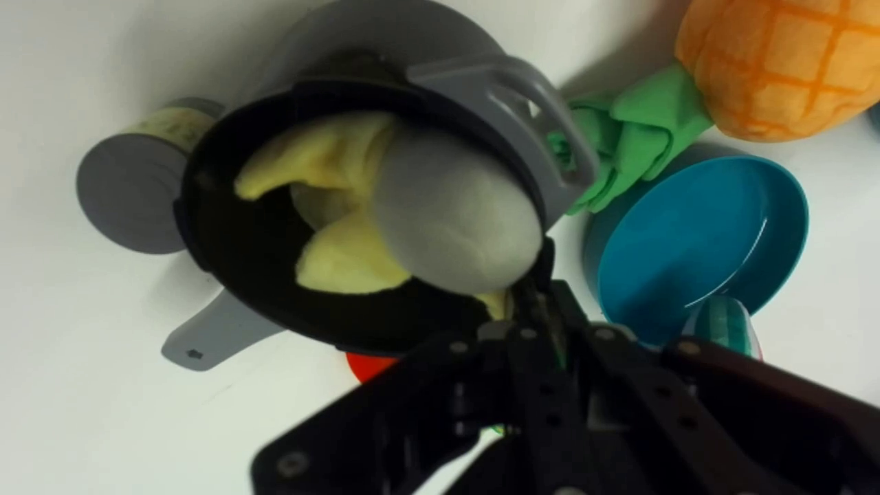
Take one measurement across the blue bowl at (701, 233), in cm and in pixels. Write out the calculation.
Real size: about 11.5 cm
Edges: (589, 282), (807, 205)
Size in the image = sqrt((807 - 589)^2 + (282 - 205)^2) = 231 px
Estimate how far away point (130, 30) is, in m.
0.20
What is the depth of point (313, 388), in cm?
29.6
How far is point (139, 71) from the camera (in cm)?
20.6
